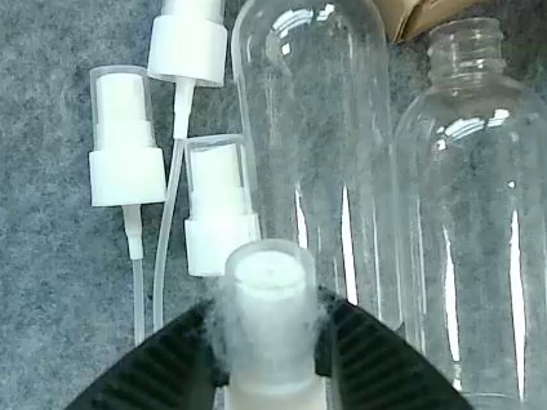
Pixel <497, 192> is how far from the camera (centimetres)? Round it.
approx. 17cm
How far back from the lens is pixel <410, 76> (centimetres)? Round it.
approx. 18cm
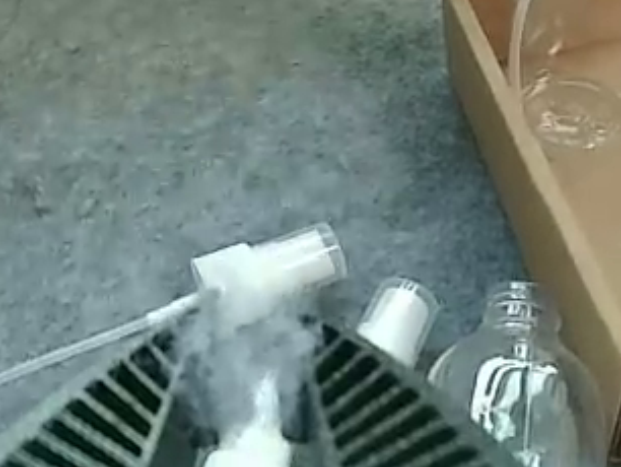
Pixel <607, 181> is how far from the camera (centimetres)? Round it.
approx. 29cm
How far back from the lens is pixel <139, 443> (centimetres)? Round it.
approx. 11cm
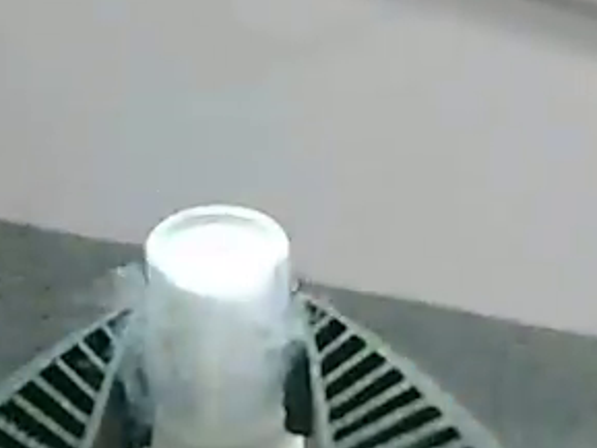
Pixel <480, 389> is how far from the camera (centimetres)? Round it.
approx. 69cm
How far back from the lens is pixel <511, 254> (centimetres)? Round it.
approx. 73cm
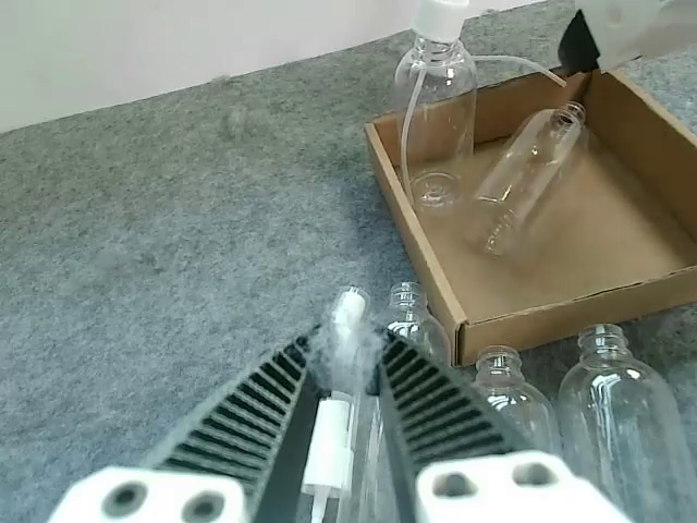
Pixel <227, 102> is how far from the camera (centimetres)? Round it.
approx. 41cm
How far back from the lens is pixel <147, 303> (centimetres)? Round it.
approx. 29cm
